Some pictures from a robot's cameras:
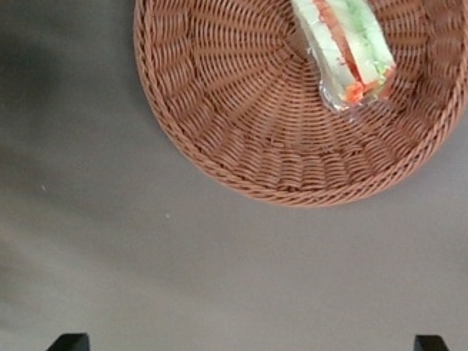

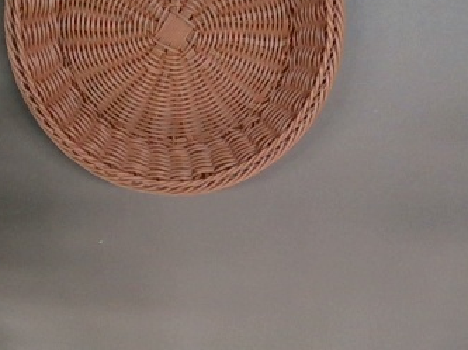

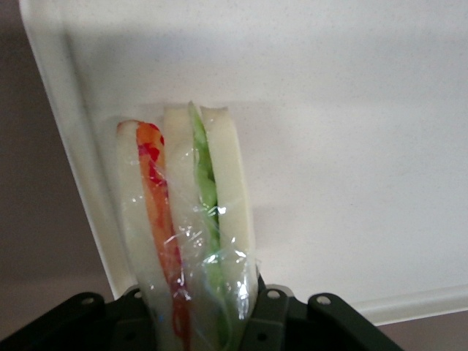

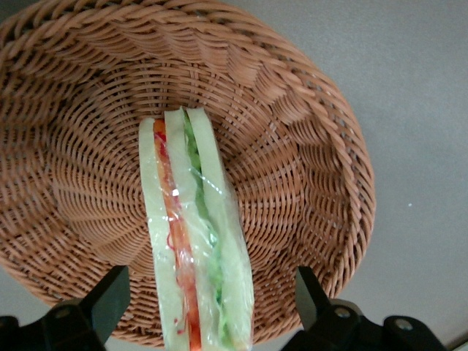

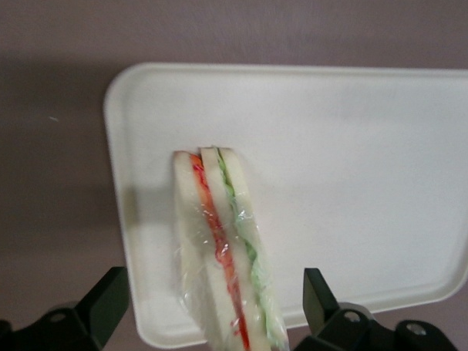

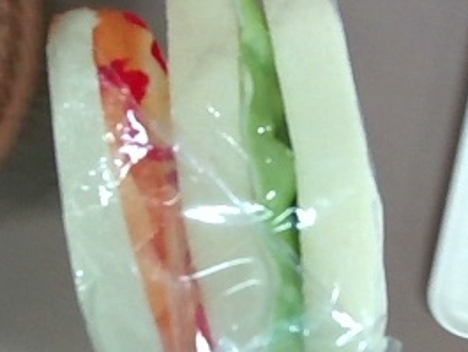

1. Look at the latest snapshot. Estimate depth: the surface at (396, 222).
The camera depth at the surface at (396, 222) is 0.408 m.
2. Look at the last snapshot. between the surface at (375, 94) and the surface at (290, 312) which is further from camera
Between the surface at (375, 94) and the surface at (290, 312), the object deeper in the scene is the surface at (375, 94).
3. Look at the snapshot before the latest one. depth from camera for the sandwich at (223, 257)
From where the picture was taken, the sandwich at (223, 257) is about 0.199 m away.
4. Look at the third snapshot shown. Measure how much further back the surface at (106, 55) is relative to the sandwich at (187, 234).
The camera's distance to the surface at (106, 55) is greater than its distance to the sandwich at (187, 234) by 0.025 m.
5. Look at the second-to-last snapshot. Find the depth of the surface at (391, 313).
From the lens, the surface at (391, 313) is about 0.364 m away.
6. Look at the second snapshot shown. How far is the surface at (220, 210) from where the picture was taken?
The distance between the lens and the surface at (220, 210) is 0.587 m.
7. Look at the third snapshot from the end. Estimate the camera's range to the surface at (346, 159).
Measured from the camera, the surface at (346, 159) is 0.164 m away.
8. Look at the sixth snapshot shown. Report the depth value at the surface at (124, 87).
The range from the camera to the surface at (124, 87) is 0.111 m.
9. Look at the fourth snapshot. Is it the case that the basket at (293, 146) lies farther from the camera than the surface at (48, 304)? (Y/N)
N
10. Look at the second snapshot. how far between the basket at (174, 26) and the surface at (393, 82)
Between the basket at (174, 26) and the surface at (393, 82), the distance is 0.222 m.
